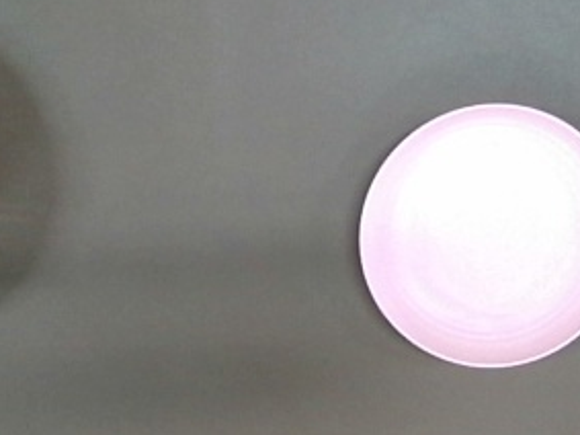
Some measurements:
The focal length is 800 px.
the depth at the point at <31, 154> in cm? Just the number. Answer: 63.6
Between the pink plate at <492, 236> and the point at <201, 378>, how far is it in cm? Just the number. Answer: 25.8
What is the distance between the camera and the pink plate at <492, 236> in cm? Just the number. Answer: 59.3
